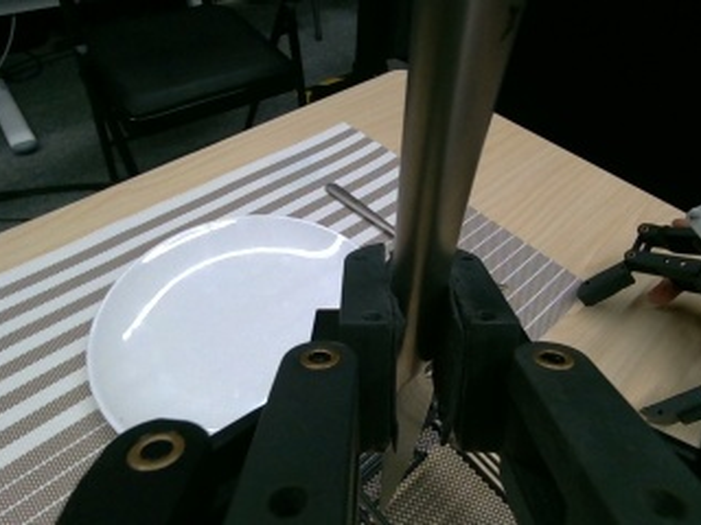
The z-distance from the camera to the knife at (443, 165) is 7 centimeters.
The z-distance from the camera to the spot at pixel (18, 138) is 149 centimeters.
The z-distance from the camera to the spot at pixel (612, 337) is 34 centimeters.
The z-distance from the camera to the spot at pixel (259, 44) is 108 centimeters.
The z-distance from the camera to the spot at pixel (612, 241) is 40 centimeters.
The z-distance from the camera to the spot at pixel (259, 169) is 45 centimeters.
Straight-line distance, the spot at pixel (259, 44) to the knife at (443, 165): 114 centimeters.
